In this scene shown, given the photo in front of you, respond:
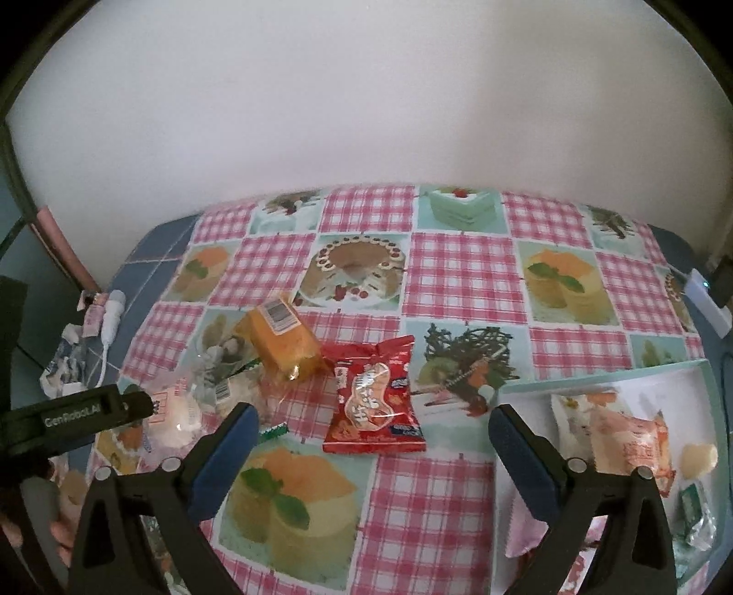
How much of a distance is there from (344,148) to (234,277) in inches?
9.70

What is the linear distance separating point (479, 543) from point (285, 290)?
303mm

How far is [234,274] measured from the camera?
342 mm

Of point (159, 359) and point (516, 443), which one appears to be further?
point (159, 359)

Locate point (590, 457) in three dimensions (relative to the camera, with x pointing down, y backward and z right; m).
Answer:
(0.097, -0.139, 0.157)

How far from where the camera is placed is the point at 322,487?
18.2cm

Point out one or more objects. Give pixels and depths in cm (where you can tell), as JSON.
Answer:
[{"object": "pink packet", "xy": [519, 533], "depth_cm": 11.5}, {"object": "orange cake packet", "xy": [281, 338], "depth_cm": 21.9}, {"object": "red snack bag", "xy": [372, 399], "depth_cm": 18.5}, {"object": "peach biscuit bag", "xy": [630, 443]}, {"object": "green packet", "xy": [697, 511]}, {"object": "bun", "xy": [176, 414], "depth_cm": 18.7}]

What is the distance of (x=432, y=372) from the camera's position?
225 mm

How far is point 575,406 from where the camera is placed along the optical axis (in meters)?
0.17

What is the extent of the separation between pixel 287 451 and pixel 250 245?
0.29 m

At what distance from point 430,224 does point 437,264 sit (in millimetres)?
67

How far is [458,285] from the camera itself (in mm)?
272

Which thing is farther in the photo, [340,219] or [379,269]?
[340,219]

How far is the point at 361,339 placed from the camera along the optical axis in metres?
0.25

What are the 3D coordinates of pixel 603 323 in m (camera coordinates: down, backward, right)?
(0.001, -0.218, 0.238)

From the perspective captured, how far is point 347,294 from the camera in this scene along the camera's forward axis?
28.5 centimetres

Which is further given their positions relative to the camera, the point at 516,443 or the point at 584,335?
the point at 584,335

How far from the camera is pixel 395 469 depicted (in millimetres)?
184
